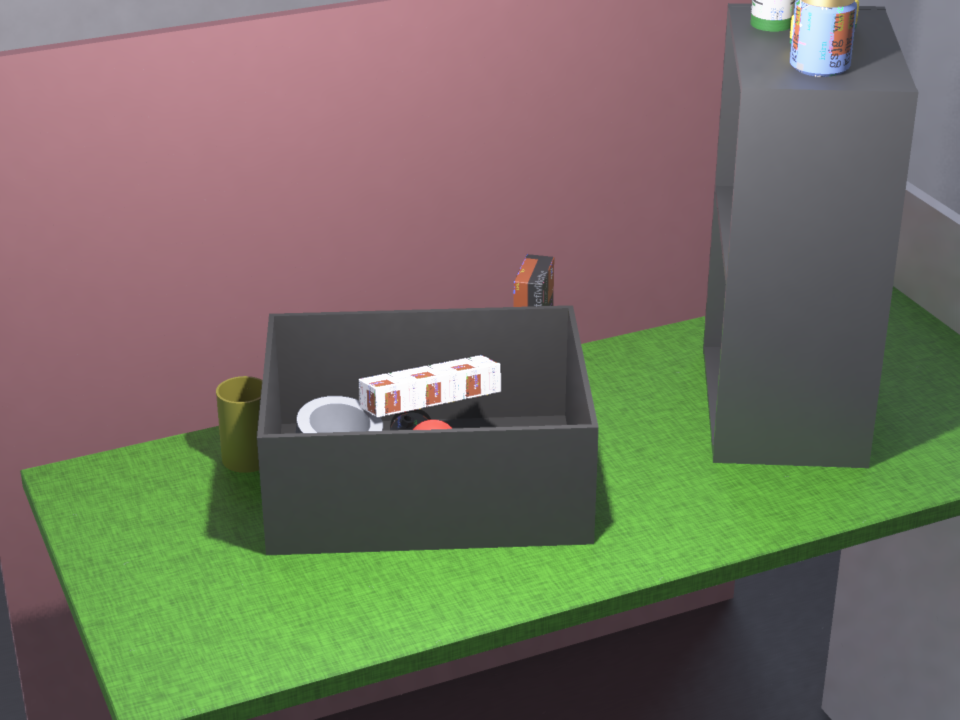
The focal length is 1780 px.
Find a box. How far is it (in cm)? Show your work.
Pixel: (429, 385)
Opposite edges: (360, 399), (499, 372)
Size in the image = sqrt((499 - 360)^2 + (399 - 372)^2) = 142 px
Physical size: about 18.5 cm
Depth = focal length * physical size / size in the image = 1780 * 18.5 / 142 = 231.9 cm
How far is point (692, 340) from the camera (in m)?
2.61
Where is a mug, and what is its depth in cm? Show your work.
Pixel: (239, 422)
Opposite edges: (235, 471), (239, 377)
Size in the image = sqrt((239 - 235)^2 + (471 - 377)^2) = 94 px
Physical size: about 12.2 cm
Depth = focal length * physical size / size in the image = 1780 * 12.2 / 94 = 231.0 cm
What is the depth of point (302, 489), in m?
2.12
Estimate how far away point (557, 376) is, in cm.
239.8
